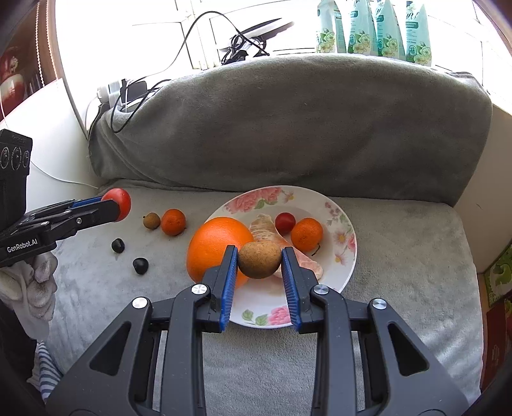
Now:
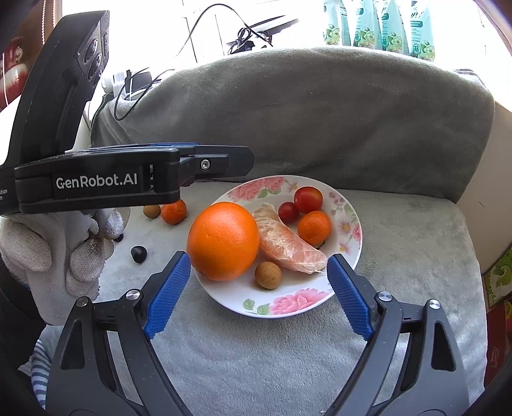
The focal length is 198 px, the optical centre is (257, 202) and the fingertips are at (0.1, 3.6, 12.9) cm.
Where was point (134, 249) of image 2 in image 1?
[136, 261]
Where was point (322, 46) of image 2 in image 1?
[315, 55]
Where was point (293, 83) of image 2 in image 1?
[287, 94]
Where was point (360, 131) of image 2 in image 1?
[354, 141]
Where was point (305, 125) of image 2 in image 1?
[300, 136]
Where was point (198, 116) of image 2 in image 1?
[194, 129]
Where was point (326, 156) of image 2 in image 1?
[321, 166]
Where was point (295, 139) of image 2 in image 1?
[290, 149]
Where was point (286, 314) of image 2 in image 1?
[283, 325]
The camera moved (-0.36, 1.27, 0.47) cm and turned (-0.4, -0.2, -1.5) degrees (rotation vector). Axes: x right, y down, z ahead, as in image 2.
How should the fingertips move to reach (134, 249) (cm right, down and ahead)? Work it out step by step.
In image 1: (136, 261)
Lens distortion: too large to triangulate
Estimated depth ~ 22.8 cm
Right of the camera ~ -16.9 cm
Down from the camera ~ 6.5 cm
From the fingertips = (right, down, depth) - fingertips = (-16.9, 6.5, 22.8) - (0.1, 3.6, 12.9) = (-17.0, 2.9, 9.9) cm
Between the fingers? no
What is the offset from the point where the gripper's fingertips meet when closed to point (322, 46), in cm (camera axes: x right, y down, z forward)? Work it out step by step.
In image 1: (315, 55)
Lens distortion: too large to triangulate
Estimated depth ~ 15.8 cm
Right of the camera ~ 7.1 cm
Down from the camera ~ -17.1 cm
From the fingertips = (right, down, depth) - fingertips = (7.1, -17.1, 15.8) - (0.1, 3.6, 12.9) = (7.0, -20.7, 2.9) cm
Between the fingers? no
